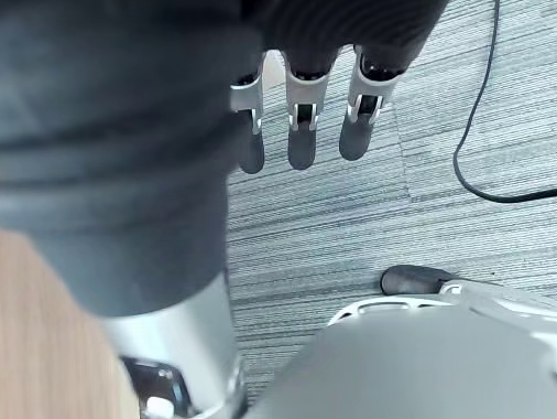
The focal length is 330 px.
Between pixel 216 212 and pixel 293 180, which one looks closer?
pixel 216 212

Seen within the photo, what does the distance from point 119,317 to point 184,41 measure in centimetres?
4.7

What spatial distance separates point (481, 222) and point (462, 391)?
56.6 cm

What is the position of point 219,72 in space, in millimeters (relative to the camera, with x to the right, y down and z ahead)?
(-10, -22, 56)

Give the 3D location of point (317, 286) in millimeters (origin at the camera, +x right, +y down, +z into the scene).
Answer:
(72, 145, 624)

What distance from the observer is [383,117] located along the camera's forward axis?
647mm

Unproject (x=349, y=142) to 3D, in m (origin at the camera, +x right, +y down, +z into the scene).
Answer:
(0.034, -0.032, 0.169)

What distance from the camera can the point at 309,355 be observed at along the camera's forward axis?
110 millimetres

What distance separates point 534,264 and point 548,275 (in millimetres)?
25

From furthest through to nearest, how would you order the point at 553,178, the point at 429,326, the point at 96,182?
1. the point at 553,178
2. the point at 429,326
3. the point at 96,182

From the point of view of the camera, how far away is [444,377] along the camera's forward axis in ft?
0.289

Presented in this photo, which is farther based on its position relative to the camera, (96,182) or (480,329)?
(480,329)

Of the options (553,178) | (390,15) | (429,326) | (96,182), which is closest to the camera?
(96,182)

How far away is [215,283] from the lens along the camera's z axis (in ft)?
0.212

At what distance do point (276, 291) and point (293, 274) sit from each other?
48 mm

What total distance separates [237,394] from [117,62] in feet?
0.232

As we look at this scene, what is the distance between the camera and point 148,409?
71 millimetres

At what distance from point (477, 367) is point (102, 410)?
30.41 inches

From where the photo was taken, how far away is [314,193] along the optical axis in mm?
658

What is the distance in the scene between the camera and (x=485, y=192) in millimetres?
576

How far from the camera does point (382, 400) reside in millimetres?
84

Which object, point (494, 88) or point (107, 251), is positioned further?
point (494, 88)

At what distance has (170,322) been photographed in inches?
2.38
